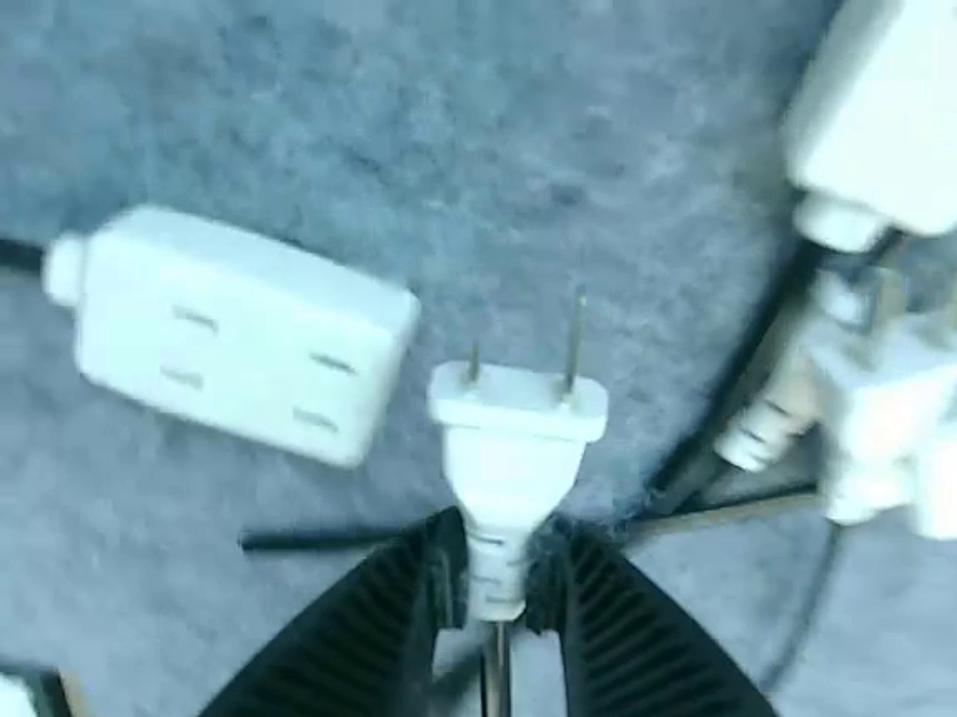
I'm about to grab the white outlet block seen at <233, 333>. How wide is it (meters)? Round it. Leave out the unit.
0.03
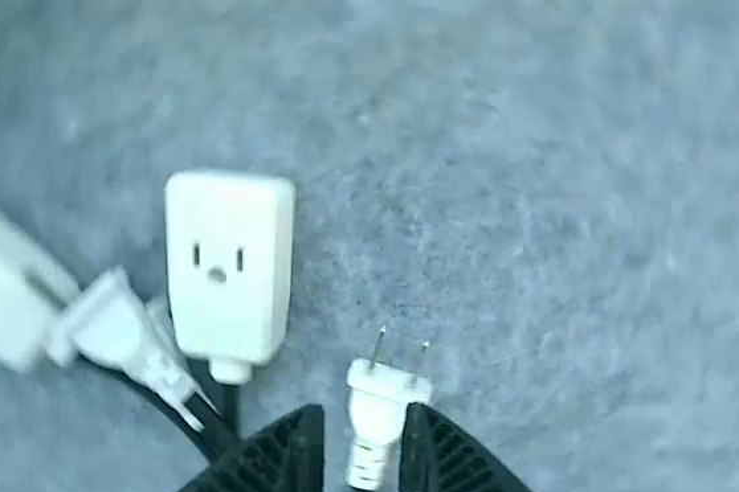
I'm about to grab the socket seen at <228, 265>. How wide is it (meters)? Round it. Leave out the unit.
0.03
